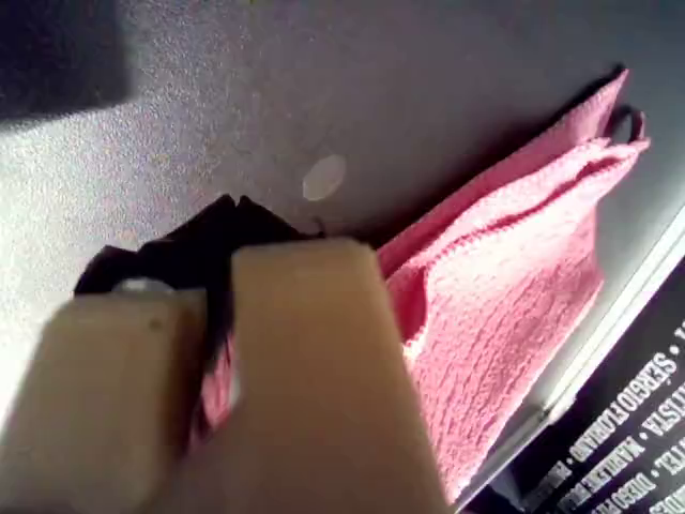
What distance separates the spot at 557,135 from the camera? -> 17.6 centimetres
